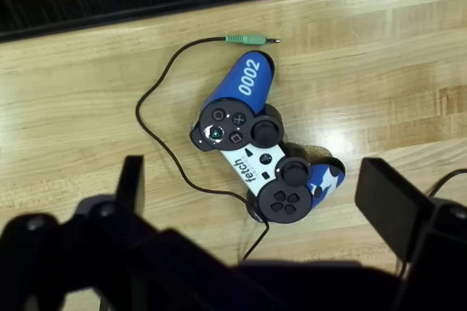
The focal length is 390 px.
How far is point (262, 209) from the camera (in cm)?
35.1
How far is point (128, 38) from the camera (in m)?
0.344
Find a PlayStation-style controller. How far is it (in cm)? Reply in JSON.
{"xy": [238, 129], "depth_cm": 32.2}
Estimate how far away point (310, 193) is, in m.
0.339
